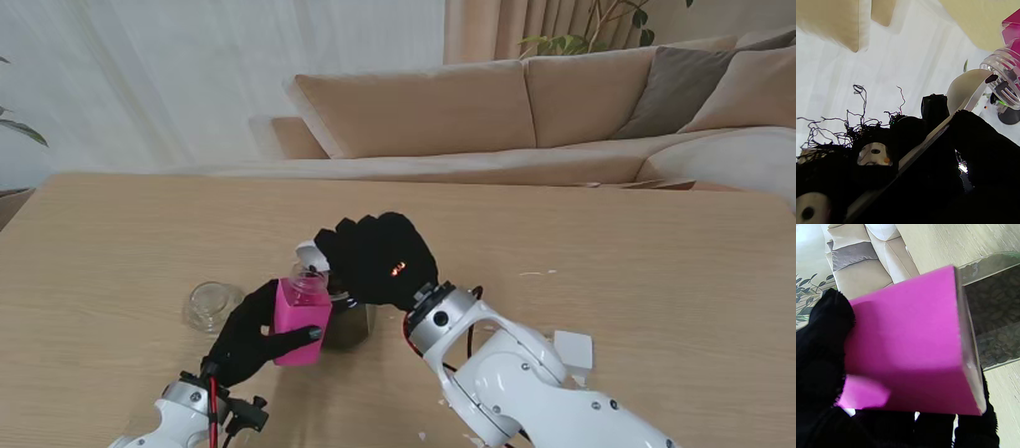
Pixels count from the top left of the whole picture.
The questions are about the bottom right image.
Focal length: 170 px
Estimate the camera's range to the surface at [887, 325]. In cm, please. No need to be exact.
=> 9 centimeters.
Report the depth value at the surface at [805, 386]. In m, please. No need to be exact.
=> 0.05 meters.
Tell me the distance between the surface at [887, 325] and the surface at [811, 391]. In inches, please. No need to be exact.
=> 2 inches.
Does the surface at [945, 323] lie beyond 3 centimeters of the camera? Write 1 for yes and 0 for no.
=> 1
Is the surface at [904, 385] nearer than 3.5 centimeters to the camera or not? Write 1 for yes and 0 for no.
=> 0
